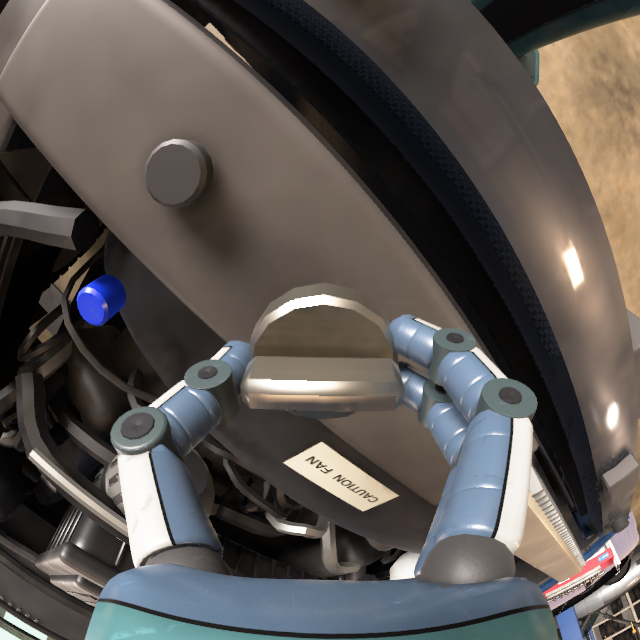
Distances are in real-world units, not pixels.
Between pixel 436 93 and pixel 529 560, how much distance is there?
45.1 centimetres

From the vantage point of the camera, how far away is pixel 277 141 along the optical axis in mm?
114

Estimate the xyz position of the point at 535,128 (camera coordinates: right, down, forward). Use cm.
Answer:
(8.8, -7.8, 9.9)

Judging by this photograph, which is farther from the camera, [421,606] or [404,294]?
[404,294]

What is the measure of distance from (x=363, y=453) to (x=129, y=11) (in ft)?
0.88

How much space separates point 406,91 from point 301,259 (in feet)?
0.26

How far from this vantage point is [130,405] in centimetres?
33.8

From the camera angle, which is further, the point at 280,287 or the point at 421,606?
the point at 280,287

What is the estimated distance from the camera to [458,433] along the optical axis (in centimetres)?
8.6

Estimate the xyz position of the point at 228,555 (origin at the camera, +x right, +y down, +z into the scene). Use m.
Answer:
(-0.138, 0.356, 0.399)

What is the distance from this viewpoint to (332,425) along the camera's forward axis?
0.18 m

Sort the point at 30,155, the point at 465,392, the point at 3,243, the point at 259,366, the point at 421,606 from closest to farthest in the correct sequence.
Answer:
the point at 421,606 < the point at 465,392 < the point at 259,366 < the point at 30,155 < the point at 3,243

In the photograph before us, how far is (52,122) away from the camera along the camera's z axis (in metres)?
0.10

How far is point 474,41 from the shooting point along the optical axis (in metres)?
0.09

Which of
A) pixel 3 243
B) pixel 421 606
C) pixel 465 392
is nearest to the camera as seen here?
pixel 421 606

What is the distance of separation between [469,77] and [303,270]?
10.5 cm

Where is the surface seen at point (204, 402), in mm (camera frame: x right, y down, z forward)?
(-33, 24, 89)

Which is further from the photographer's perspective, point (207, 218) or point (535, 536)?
point (535, 536)

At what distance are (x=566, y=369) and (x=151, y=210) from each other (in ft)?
0.76

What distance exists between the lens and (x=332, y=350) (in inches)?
4.17

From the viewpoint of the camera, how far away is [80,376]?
33.0 cm

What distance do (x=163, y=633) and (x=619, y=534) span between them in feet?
11.76

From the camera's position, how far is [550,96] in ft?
2.83
